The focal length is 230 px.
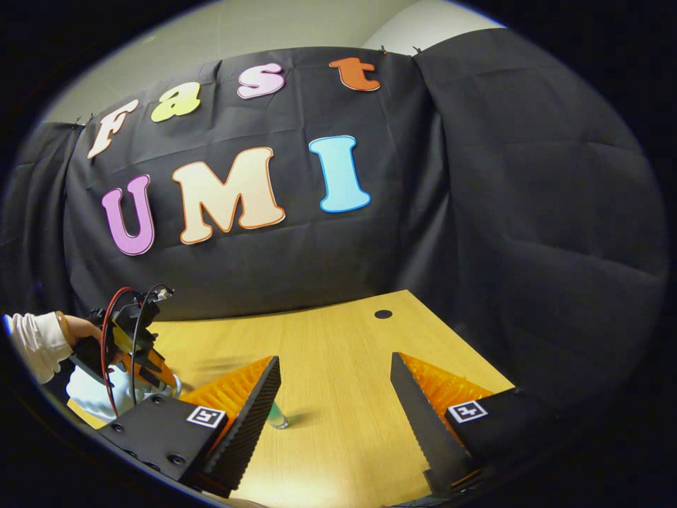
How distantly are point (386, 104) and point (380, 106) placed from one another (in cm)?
3.3

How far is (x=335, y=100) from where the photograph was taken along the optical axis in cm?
69.3

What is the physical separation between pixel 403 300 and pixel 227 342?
59.4 cm

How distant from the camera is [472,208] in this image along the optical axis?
27.90 inches

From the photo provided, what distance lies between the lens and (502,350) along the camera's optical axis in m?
0.62

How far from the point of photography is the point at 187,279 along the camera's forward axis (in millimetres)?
670

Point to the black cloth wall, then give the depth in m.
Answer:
(517, 211), 0.527 m

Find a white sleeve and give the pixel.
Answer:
[33,342]

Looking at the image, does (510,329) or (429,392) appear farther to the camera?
(510,329)

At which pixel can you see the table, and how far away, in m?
(333, 339), 0.573 m

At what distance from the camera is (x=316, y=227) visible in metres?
0.72

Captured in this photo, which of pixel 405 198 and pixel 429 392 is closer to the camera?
pixel 429 392

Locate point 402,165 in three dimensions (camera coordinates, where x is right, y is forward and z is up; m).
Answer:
(0.235, 0.748, 0.370)

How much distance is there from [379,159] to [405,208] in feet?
0.74

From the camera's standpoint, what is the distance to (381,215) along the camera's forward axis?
0.75m

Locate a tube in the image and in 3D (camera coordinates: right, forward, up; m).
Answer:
(276,420), at (-0.104, 0.275, -0.325)

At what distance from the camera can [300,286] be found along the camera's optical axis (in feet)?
2.46

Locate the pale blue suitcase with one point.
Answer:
[90,392]

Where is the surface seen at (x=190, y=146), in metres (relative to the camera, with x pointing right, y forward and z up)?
(-0.528, 0.591, 0.447)

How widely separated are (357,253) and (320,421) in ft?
1.90

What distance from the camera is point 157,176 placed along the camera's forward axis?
0.56 metres
